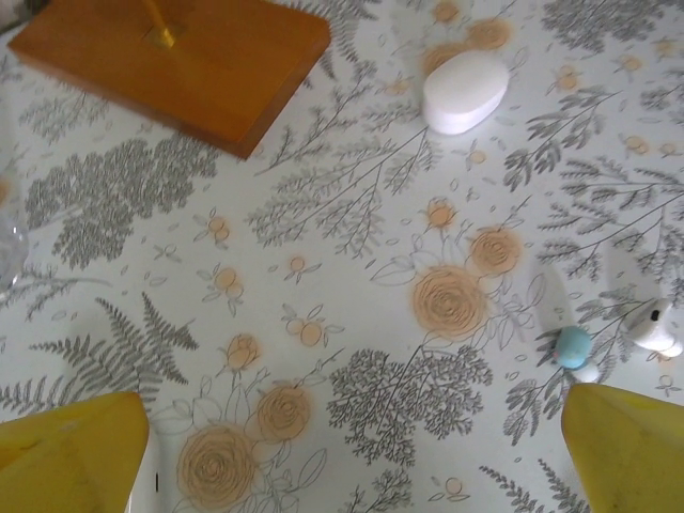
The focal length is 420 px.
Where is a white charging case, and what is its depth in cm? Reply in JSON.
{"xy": [466, 88], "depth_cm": 25.4}
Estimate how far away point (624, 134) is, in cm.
26.4
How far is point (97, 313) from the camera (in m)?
0.242
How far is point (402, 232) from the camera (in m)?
0.248
